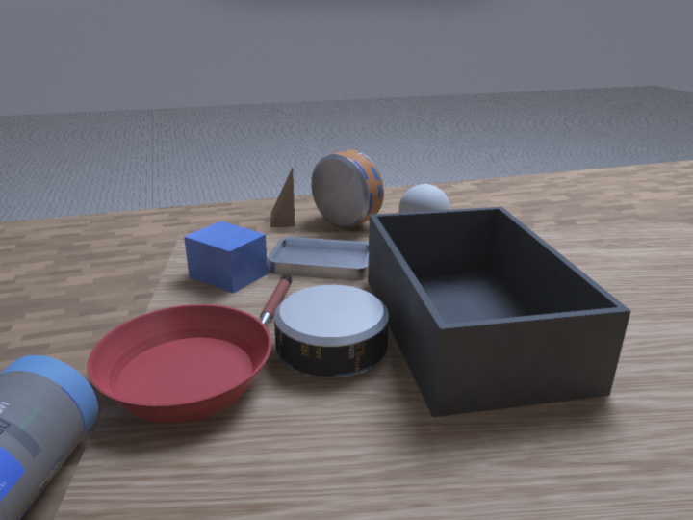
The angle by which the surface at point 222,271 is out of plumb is 0°.
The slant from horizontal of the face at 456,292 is 0°.
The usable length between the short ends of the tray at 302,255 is 3.5 inches.
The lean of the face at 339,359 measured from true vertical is 0°.
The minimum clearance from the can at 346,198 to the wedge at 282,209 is 0.8 inches.
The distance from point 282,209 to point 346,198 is 3.0 inches.
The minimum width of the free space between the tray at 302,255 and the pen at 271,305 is 0.8 inches.
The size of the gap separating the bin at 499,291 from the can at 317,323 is 0.3 inches.
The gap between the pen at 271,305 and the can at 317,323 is 0.7 inches.
